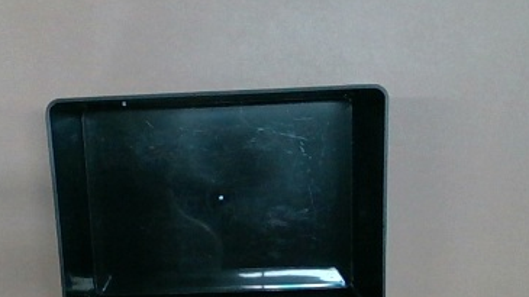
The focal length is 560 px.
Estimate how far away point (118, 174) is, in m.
0.631
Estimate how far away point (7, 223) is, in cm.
65.9
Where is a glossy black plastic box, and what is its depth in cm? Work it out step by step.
Pixel: (218, 212)
Edges: (59, 218), (384, 206)
Span in pixels = sqrt((384 - 59)**2 + (218 - 206)**2) = 325 px
True span ~ 33.7 cm
Distance from the camera = focal length * true span / span in pixels = 560 * 33.7 / 325 = 58.1 cm
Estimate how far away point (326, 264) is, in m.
0.641
